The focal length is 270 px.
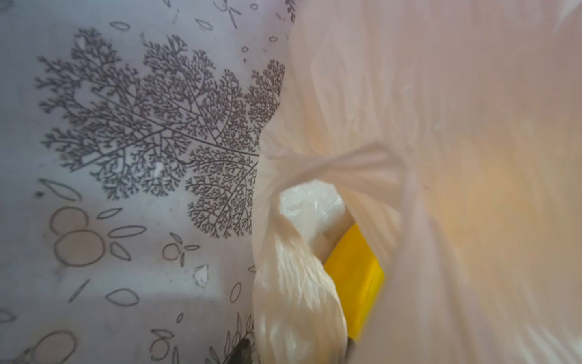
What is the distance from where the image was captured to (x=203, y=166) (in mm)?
106

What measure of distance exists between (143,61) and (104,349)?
8.6 cm

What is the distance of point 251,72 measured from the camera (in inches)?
5.12

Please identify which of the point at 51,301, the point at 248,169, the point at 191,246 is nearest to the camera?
the point at 51,301

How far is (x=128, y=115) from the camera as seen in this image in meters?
0.092

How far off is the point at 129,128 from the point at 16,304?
5.3cm

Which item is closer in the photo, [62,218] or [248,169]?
[62,218]

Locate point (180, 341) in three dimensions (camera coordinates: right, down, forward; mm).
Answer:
(-37, 50, 90)

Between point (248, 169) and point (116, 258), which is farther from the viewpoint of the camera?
point (248, 169)

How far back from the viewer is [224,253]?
0.106m

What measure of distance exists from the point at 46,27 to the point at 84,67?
1.2 cm

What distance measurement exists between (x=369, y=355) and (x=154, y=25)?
0.451 ft

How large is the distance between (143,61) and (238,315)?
9.4 centimetres

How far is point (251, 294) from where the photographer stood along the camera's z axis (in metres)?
0.111

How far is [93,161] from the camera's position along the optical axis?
83mm

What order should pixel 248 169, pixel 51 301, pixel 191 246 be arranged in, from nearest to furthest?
pixel 51 301 < pixel 191 246 < pixel 248 169

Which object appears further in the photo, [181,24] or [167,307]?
[181,24]

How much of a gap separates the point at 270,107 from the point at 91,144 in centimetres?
7.4

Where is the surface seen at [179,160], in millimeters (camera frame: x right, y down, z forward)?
(-41, -7, 100)

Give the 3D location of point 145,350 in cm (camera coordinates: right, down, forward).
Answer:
(-4.5, 4.9, 8.3)

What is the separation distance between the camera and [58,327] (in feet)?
0.235

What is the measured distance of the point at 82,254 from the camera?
0.078 meters

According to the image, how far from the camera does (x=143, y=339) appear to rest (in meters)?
0.083
